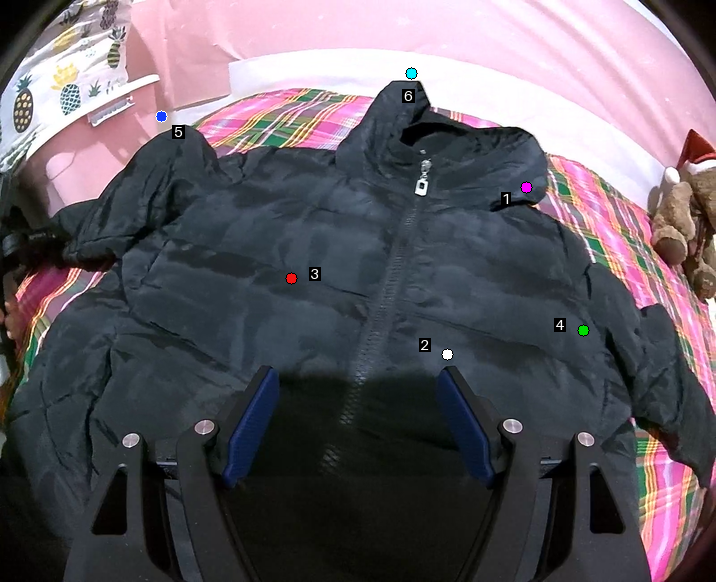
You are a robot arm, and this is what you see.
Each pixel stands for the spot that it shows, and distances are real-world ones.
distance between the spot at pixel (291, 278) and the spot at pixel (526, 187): 274 mm
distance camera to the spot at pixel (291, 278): 178 mm
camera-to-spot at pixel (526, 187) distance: 252 mm
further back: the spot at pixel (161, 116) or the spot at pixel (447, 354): the spot at pixel (161, 116)
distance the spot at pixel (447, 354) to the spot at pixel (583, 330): 133 mm
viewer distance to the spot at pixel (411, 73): 516 mm
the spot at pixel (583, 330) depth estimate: 167 mm
